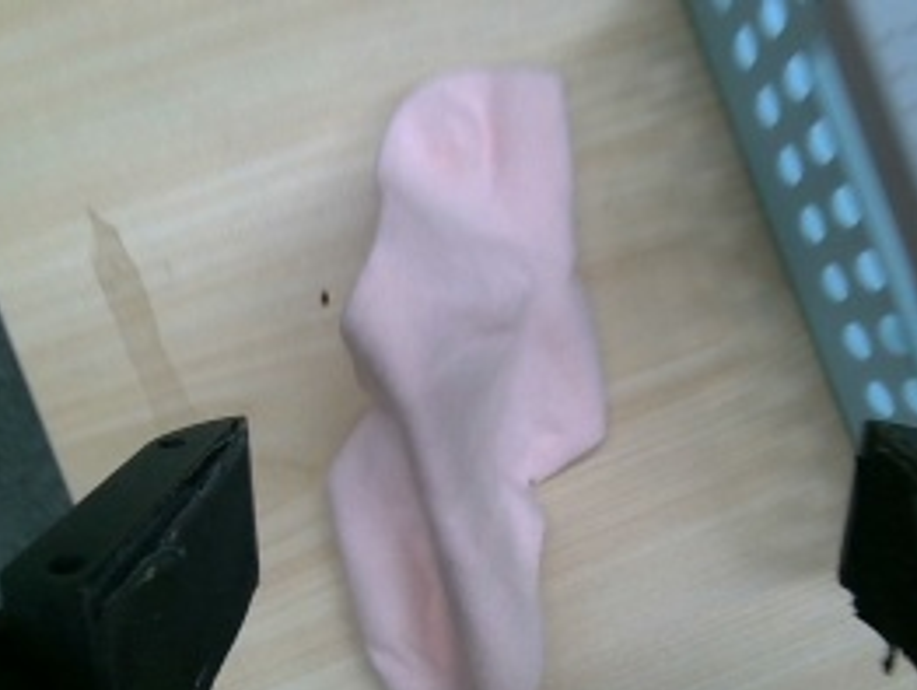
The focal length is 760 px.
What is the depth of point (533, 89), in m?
0.187
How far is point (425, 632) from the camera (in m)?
0.197
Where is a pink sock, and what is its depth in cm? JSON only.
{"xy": [470, 337], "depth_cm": 18.6}
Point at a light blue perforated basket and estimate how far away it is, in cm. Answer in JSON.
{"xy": [876, 89], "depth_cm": 12.2}
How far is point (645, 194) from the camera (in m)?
0.201
